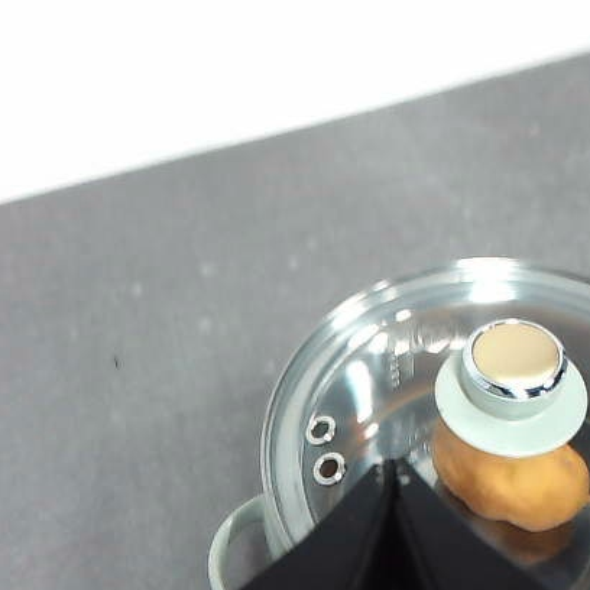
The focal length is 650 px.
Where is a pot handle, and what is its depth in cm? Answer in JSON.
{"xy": [250, 514], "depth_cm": 33.4}
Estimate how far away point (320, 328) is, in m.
0.38
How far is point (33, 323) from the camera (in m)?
0.59
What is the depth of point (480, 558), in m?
0.09
